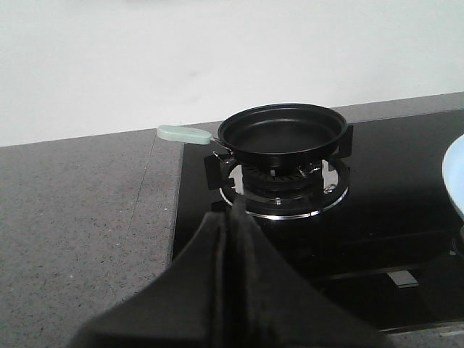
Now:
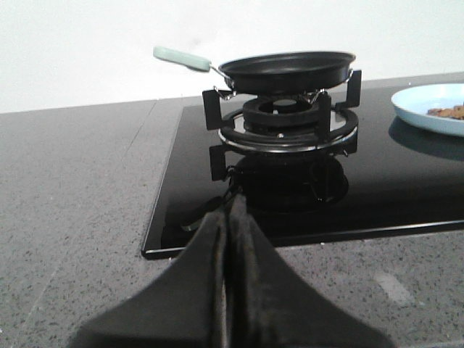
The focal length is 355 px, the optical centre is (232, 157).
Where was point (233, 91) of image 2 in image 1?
[231, 156]
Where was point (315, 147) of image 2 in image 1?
[309, 214]
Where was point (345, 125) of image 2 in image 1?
[337, 187]
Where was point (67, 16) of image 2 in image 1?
[65, 55]
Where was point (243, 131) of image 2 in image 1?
[243, 190]
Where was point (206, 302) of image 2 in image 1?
on the gripper
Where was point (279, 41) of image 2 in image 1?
[274, 71]
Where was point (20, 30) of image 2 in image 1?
[20, 70]
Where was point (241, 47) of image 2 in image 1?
[237, 78]
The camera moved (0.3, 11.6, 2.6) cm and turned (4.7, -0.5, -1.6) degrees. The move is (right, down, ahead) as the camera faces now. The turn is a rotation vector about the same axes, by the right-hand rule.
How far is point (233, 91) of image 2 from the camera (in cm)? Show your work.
In image 1: (231, 156)
Lens distortion: small
Corrected for the turn = (231, 156) rotated by (-4.7, 0.5, 1.6) degrees = (234, 185)
Disparity in y = 185 − 91 = 94 px
Pixels from centre = 185 − 157 = 28 px
Depth = (focal length × move down − pixels from centre × move ahead) ÷ disparity = (355 × 11.6 − 28 × 2.6) ÷ 94 = (4118 − 72.8) ÷ 94 = 4045.2 ÷ 94 = 43.0 cm
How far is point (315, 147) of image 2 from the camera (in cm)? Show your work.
In image 1: (309, 214)
Lens distortion: small
Corrected for the turn = (309, 214) rotated by (-4.7, 0.5, 1.6) degrees = (312, 247)
Disparity in y = 247 − 147 = 100 px
Pixels from centre = 247 − 157 = 90 px
Depth = (focal length × move down − pixels from centre × move ahead) ÷ disparity = (355 × 11.6 − 90 × 2.6) ÷ 100 = (4118 − 234) ÷ 100 = 3884 ÷ 100 = 38.8 cm
